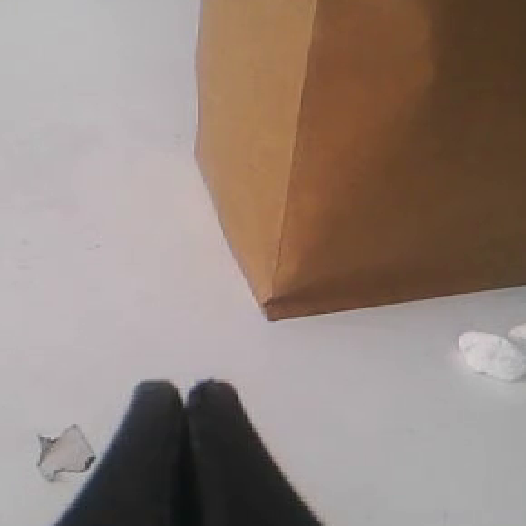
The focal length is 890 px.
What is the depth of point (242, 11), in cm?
38.7
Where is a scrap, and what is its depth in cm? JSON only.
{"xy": [62, 448], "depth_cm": 33.3}
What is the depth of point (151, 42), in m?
0.636
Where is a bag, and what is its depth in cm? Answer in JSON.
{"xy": [465, 68], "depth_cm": 32.7}
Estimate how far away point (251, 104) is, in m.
0.389
